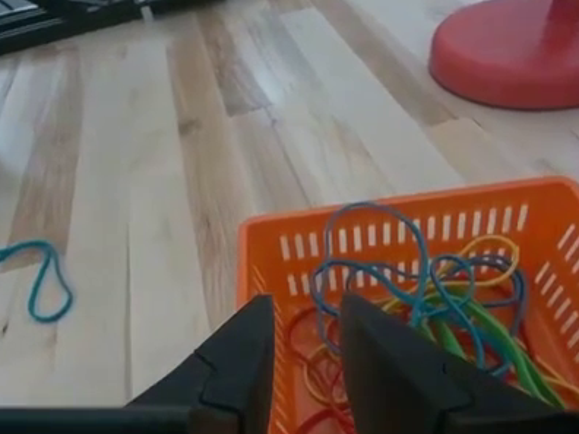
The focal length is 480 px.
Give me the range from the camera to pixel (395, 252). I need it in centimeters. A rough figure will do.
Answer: 24 centimeters.
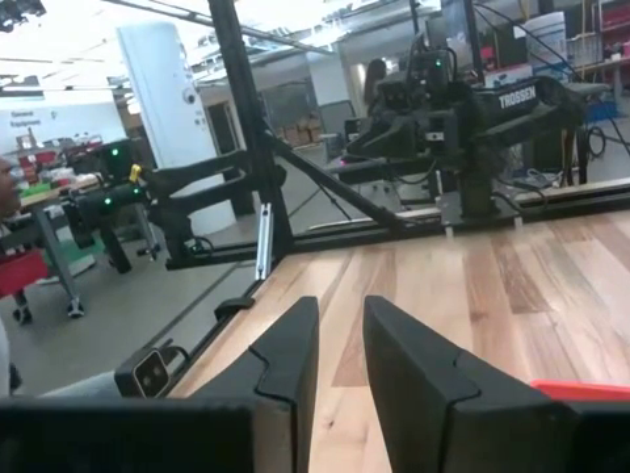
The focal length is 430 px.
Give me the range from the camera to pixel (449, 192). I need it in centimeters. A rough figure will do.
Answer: 81 centimeters.
